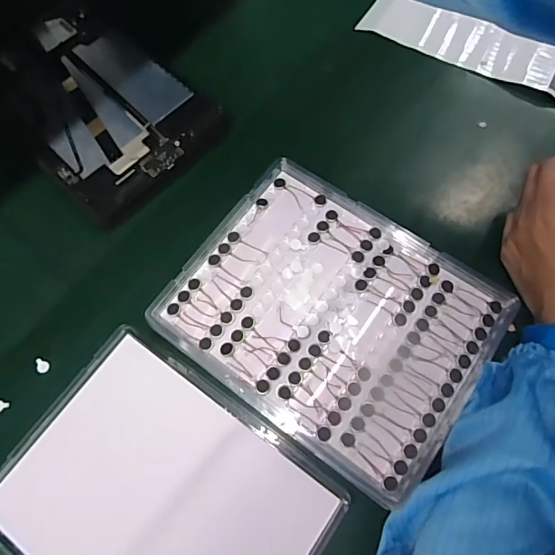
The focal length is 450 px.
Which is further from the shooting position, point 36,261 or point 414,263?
point 36,261

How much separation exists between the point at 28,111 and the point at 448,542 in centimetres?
49.1

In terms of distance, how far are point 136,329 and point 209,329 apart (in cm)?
6.8

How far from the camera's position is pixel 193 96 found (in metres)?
0.434

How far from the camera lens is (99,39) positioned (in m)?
0.460

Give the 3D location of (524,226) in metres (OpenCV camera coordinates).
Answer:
(0.188, -0.039, 0.344)

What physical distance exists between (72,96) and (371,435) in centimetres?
40.7

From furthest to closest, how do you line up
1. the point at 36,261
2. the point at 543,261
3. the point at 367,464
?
the point at 36,261 → the point at 543,261 → the point at 367,464

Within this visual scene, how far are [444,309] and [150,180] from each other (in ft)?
0.878

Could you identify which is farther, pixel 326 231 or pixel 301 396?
pixel 326 231

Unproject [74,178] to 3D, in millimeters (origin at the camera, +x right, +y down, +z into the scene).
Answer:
(-180, -88, 403)

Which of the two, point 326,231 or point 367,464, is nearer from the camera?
point 367,464

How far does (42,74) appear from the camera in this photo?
0.446 m

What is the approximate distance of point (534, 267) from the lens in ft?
1.110

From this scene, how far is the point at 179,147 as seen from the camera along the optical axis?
41.0 cm

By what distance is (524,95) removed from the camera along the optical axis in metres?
0.437

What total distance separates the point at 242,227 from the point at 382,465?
0.647ft

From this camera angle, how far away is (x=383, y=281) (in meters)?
0.338

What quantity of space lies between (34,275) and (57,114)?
6.29 inches

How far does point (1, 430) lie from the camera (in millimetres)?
340

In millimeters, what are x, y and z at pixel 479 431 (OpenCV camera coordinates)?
(121, 93, 273)

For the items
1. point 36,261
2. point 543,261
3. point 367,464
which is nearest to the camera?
point 367,464

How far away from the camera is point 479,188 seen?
417mm
